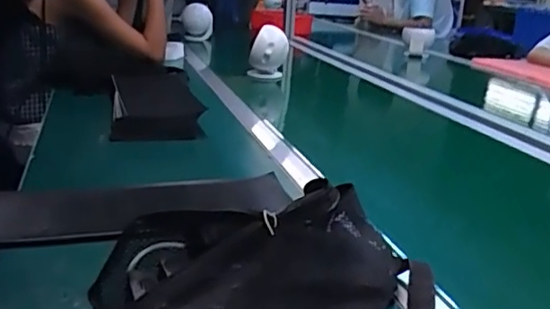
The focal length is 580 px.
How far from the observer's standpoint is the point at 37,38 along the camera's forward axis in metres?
1.519

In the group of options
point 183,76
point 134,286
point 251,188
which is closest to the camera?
point 134,286

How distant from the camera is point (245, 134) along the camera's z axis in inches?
41.41

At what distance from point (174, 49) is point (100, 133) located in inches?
29.90

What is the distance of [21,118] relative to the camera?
155.3 centimetres

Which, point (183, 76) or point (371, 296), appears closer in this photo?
point (371, 296)

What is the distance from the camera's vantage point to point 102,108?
1.126 m

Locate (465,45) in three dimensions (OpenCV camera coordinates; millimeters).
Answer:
(736, -424, 2231)

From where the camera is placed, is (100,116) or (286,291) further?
(100,116)

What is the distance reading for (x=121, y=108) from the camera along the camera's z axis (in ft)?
3.444

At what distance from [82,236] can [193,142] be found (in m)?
0.396

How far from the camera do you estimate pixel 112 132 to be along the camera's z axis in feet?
3.143

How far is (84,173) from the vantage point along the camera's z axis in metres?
1.010

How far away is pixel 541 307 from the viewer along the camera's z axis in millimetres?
1083

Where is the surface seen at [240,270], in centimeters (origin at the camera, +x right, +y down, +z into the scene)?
(-2.7, 9.2, 45.9)

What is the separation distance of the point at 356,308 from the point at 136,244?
18.8 centimetres

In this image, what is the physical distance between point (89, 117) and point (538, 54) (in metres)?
1.598

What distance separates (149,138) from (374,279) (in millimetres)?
557

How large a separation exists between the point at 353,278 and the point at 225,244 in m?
0.117

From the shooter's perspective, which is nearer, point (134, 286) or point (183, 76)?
point (134, 286)

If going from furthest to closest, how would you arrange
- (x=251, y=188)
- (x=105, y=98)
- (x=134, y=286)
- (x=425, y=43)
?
(x=425, y=43), (x=105, y=98), (x=251, y=188), (x=134, y=286)

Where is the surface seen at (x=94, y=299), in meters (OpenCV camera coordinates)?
(-0.141, 0.113, 0.454)

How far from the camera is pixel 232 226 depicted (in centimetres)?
48.0
